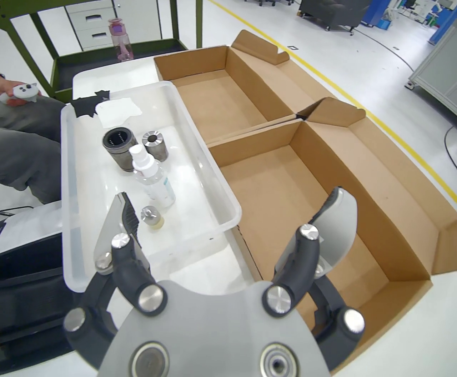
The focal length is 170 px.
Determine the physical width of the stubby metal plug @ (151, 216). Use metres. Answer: 0.024 metres
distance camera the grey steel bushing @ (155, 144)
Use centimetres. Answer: 30.8 centimetres
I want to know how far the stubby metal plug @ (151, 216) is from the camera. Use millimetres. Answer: 249 millimetres
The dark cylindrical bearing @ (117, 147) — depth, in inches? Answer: 11.0 inches
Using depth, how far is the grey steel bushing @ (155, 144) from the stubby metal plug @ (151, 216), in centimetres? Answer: 13.2 centimetres
